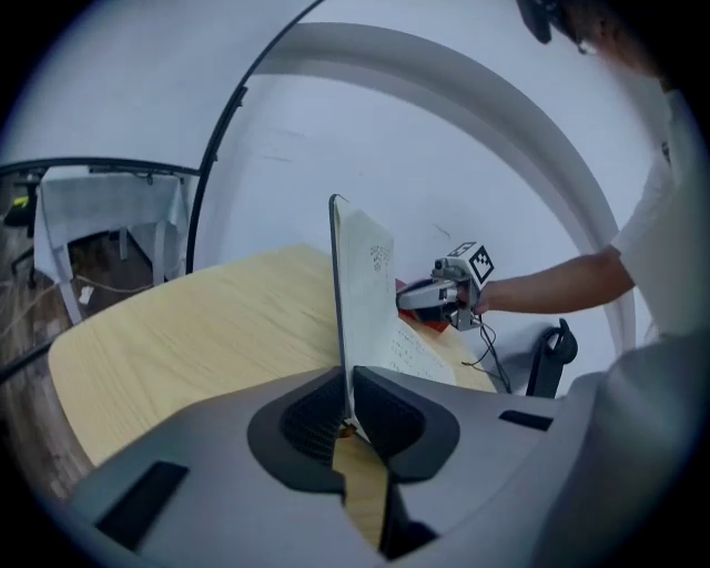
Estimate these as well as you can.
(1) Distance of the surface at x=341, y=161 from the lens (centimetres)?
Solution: ~47.7 cm
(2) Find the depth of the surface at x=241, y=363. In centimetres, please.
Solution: ~13.3 cm
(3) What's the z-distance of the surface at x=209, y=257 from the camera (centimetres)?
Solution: ~68.4 cm
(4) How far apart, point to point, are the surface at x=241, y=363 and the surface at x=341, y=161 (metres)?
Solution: ~0.595 m
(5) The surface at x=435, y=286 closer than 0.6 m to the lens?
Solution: Yep
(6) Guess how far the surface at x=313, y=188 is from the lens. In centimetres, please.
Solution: ~51.9 cm
